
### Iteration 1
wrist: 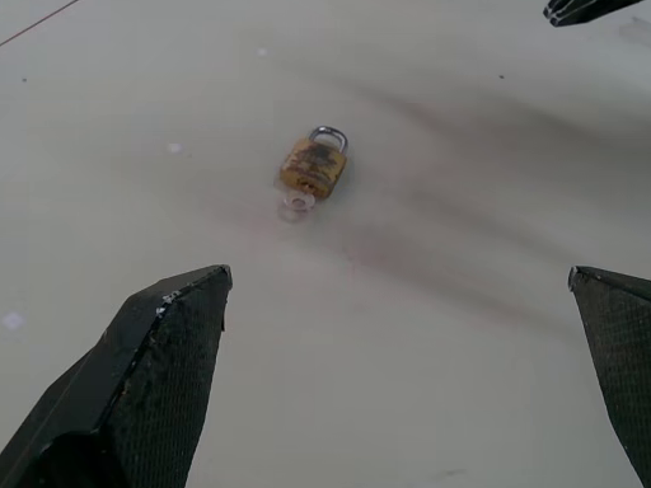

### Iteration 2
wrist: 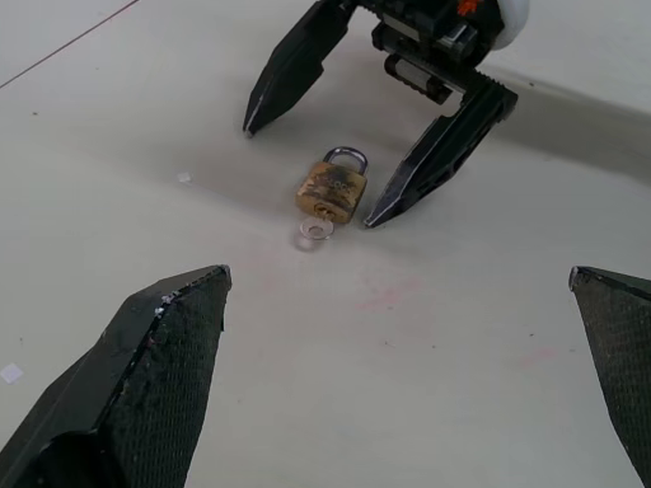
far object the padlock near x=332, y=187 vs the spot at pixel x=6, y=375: the padlock near x=332, y=187
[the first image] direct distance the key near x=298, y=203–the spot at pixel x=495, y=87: 0.16 m
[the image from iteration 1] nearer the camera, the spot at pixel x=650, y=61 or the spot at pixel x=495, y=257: the spot at pixel x=495, y=257
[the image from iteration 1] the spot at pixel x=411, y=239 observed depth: 0.20 m
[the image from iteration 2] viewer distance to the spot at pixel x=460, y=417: 0.15 m
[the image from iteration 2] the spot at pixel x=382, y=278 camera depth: 0.18 m
